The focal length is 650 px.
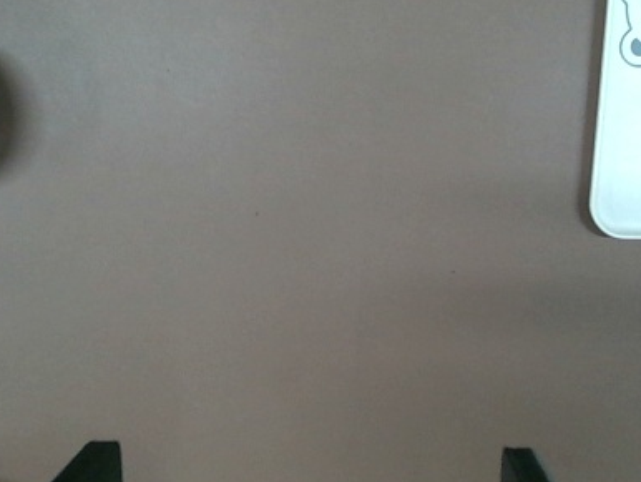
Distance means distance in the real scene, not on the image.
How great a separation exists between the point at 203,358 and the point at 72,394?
0.133 m

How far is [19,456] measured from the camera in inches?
25.33

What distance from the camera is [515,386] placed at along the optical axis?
0.617 m

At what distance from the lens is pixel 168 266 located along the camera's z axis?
1.985ft

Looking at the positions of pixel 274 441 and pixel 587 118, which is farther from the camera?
pixel 274 441

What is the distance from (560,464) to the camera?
63.0cm

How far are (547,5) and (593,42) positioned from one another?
53 millimetres

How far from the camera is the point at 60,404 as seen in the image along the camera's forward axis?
633 millimetres

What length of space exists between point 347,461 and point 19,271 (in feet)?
1.184

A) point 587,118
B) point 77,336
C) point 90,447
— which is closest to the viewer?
point 90,447

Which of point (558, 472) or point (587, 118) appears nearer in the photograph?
point (587, 118)

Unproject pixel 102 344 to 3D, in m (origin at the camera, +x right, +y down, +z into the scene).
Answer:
(-0.206, 0.098, 0.621)

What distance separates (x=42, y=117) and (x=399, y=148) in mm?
320

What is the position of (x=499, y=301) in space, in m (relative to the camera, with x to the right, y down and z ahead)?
(0.169, 0.057, 0.602)

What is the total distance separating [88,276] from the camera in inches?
23.97

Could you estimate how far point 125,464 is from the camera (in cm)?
64.2

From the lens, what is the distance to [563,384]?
615mm

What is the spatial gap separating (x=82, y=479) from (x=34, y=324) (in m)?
0.533

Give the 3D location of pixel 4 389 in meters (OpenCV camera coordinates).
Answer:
(-0.303, 0.143, 0.631)

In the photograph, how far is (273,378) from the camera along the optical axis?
622mm

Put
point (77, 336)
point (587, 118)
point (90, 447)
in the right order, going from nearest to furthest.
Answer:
point (90, 447), point (587, 118), point (77, 336)

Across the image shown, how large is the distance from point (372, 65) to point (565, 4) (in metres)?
0.178
